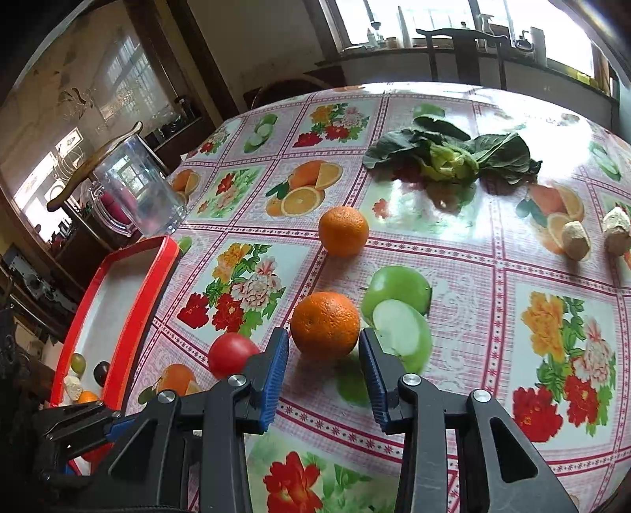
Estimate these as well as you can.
Has point (207, 171) got more than 600 millimetres of space between it and the camera?
no
Estimate the camera's range to the leafy green vegetable at (454, 156).
It's roughly 157 millimetres from the lens.
How far is point (335, 272) from me, looking through this camera?
166 millimetres or so.
Depth reading at point (199, 94)?
About 1091 millimetres.
